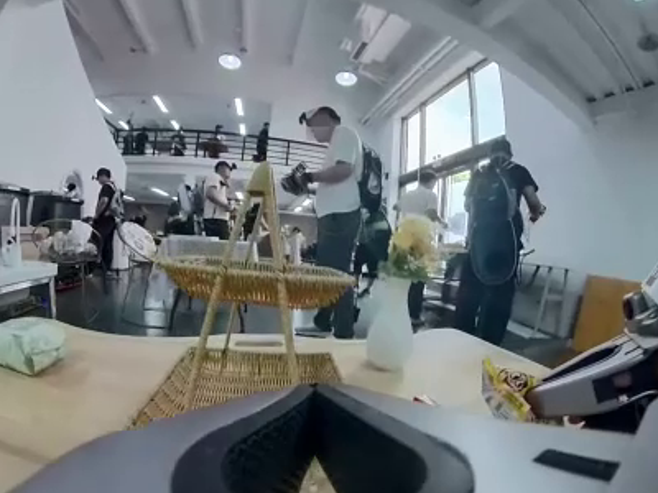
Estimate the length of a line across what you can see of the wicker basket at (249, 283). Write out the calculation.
True size ≈ 17.2 cm
Edge pixels: (167, 272), (342, 290)
Apparent size = √((342 - 167)² + (290 - 272)²) = 176 px
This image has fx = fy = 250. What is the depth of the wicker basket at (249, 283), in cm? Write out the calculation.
Distance = focal length × true size / apparent size = 250 × 17.2 / 176 = 24.4 cm
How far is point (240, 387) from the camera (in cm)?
36.0
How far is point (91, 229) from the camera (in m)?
1.362
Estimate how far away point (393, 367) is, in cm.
49.1
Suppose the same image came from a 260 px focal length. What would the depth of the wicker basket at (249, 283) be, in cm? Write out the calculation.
Distance = focal length × true size / apparent size = 260 × 17.2 / 176 = 25.4 cm
